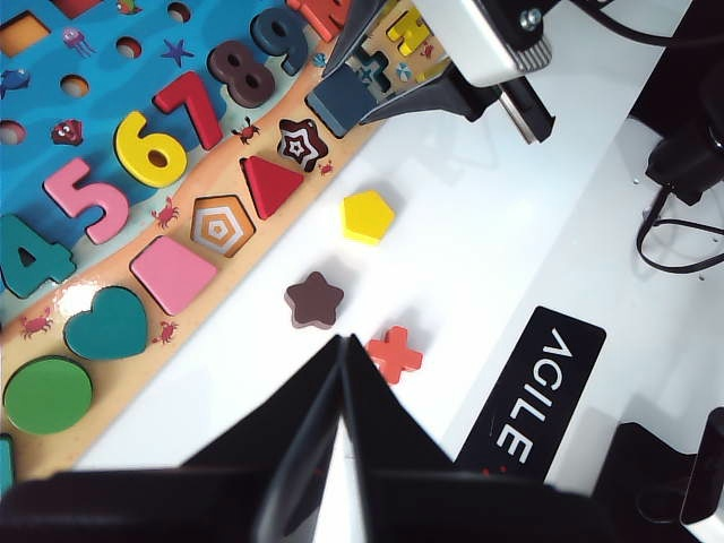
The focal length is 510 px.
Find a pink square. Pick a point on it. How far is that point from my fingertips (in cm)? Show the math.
Where the fingertips would meet: pixel (349, 350), depth ~ 13.7 cm
Pink square: pixel (174, 274), depth ~ 26.5 cm
Forward = object depth - fingertip depth = 26.5 - 13.7 = 12.8 cm
Right of the fingertips ~ -9.5 cm
Down from the fingertips ~ -2.0 cm
Total distance = sqrt(forward**2 + right**2 + down**2) = sqrt(12.8**2 + (-9.5)**2 + (-2.0)**2) = 16.1 cm
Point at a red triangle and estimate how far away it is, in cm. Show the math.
Location: (273, 183)
Edge pixels: (250, 190), (300, 173)
Apparent size = sqrt((300 - 250)**2 + (190 - 173)**2) = 53 px
Physical size ~ 3.2 cm
Depth = focal length * physical size / apparent size = 510 * 3.2 / 53 = 30.8 cm
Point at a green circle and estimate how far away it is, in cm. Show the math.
Location: (49, 393)
Edge pixels: (36, 359), (59, 430)
Apparent size = sqrt((59 - 36)**2 + (430 - 359)**2) = 75 px
Physical size ~ 3.4 cm
Depth = focal length * physical size / apparent size = 510 * 3.4 / 75 = 23.1 cm
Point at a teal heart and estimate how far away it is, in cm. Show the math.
Location: (111, 330)
Edge pixels: (99, 291), (110, 359)
Apparent size = sqrt((110 - 99)**2 + (359 - 291)**2) = 69 px
Physical size ~ 3.3 cm
Depth = focal length * physical size / apparent size = 510 * 3.3 / 69 = 24.4 cm
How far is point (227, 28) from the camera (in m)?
0.30
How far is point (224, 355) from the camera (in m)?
0.28
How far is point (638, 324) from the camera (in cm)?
42.9
